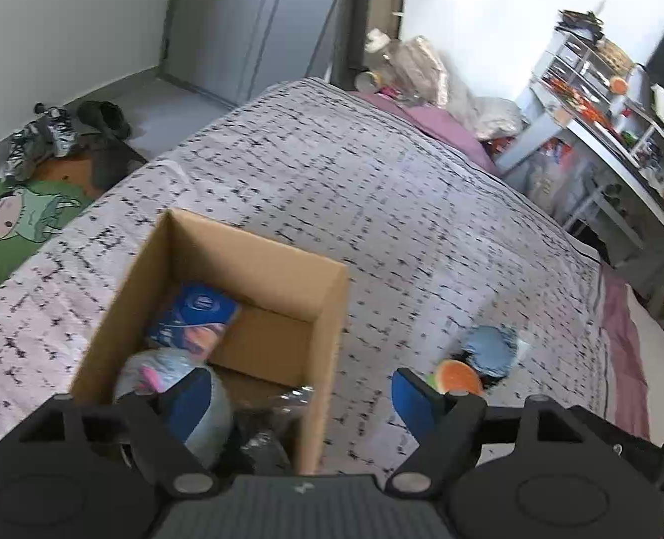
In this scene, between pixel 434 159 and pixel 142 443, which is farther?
pixel 434 159

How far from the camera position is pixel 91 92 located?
1.08 metres

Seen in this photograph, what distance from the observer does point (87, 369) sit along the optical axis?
0.596 feet

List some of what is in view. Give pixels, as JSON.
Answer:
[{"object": "cardboard box", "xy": [327, 312]}]

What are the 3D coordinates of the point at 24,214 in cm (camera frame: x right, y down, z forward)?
(-83.8, -16.5, 75.5)

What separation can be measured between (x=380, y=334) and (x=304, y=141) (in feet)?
1.07

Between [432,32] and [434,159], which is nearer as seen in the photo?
[434,159]

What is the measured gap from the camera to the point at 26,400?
0.20 m

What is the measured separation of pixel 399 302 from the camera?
405 mm

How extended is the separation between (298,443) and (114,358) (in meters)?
0.14

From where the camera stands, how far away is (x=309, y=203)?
18.16 inches

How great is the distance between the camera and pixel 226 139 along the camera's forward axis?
480 millimetres

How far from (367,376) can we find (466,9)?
111.2cm

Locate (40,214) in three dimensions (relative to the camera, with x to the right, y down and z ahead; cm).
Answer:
(-78.9, -16.2, 77.9)

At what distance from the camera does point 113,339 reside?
213 mm

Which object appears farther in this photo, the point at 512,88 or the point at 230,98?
the point at 230,98

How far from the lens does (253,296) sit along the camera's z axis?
324mm

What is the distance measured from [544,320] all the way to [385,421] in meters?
0.32
